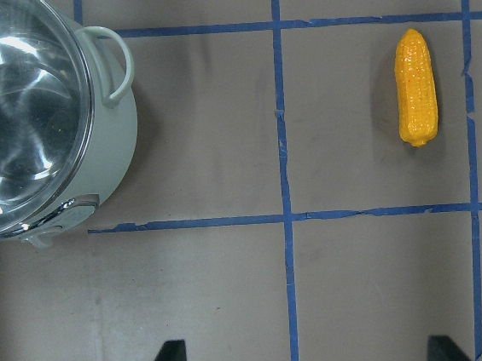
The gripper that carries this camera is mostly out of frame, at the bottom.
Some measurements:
Prompt: Need the vertical delta between the gripper's pointing axis and the lid in end-effector coordinates. Reply in plain English.
Response: It's 134 mm up.

Prompt: am i left of the lid
Answer yes or no.
Response: No

Prompt: Tool tip moves 490 mm along its heading. Still short of the lid afterwards? Answer yes or no.
Response: No

